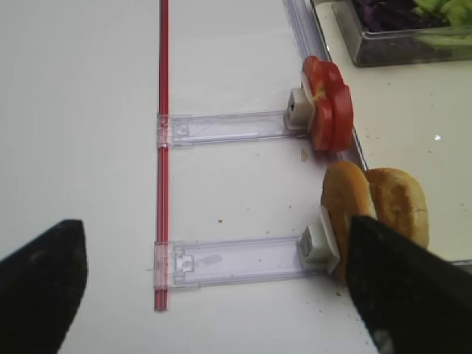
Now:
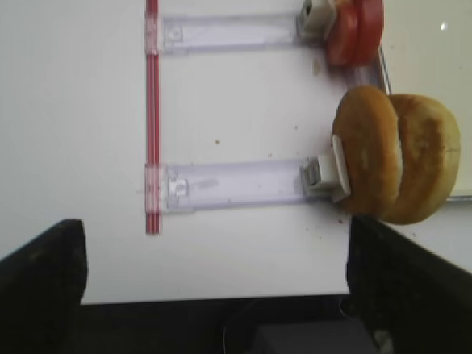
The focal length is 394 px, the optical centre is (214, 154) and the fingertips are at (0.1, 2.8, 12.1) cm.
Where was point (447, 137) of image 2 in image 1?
[414, 199]
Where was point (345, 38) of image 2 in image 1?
[323, 126]
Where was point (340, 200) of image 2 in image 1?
[334, 268]
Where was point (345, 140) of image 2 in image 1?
[330, 210]
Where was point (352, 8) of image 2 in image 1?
[326, 102]
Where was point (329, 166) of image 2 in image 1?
[319, 234]
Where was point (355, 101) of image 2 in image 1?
[334, 174]
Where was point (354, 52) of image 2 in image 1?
[332, 138]
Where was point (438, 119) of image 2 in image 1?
[404, 184]
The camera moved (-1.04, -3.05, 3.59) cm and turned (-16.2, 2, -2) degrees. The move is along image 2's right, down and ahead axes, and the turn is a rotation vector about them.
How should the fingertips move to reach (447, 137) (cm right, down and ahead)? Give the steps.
Match in image 1: (414, 199)
Lens distortion: small
Corrected for the turn = (414, 199) rotated by (16.2, -2, 2) degrees = (398, 94)
Shift in x = 398 - 447 = -49 px
Pixels from centre = 398 - 214 = 184 px
Depth = (focal length * move right - pixels from centre * move ahead) / shift = (394 * (-1.04) - 184 * 3.59) / (-49) = (-409.76 - 660.56) / (-49) = -1070.32 / (-49) = 21.8 cm
Right of the camera ≈ 12.7 cm
Down from the camera ≈ -0.9 cm
From the fingertips = (right, down, depth) - fingertips = (12.7, -0.9, 21.8) - (0.1, 2.8, 12.1) = (12.6, -3.7, 9.7) cm
Would closing now pinch that exact spot? no
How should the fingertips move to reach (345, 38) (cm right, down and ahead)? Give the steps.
Match in image 1: (323, 126)
Lens distortion: small
Corrected for the turn = (323, 126) rotated by (16.2, -2, 2) degrees = (317, 13)
Shift in x = 317 - 345 = -28 px
Pixels from centre = 317 - 214 = 103 px
Depth = (focal length * move right - pixels from centre * move ahead) / shift = (394 * (-1.04) - 103 * 3.59) / (-28) = (-409.76 - 369.77) / (-28) = -779.53 / (-28) = 27.8 cm
Right of the camera = (x - centre x) * depth / focal length = (345 - 214) * 27.8 / 394 = 9.2 cm
Down from the camera = (y - centre y) * depth / focal length = (38 - 154) * 27.8 / 394 = -8.2 cm
From the fingertips = (right, down, depth) - fingertips = (9.2, -8.2, 27.8) - (0.1, 2.8, 12.1) = (9.1, -11.0, 15.7) cm
Would closing now pinch that exact spot? no
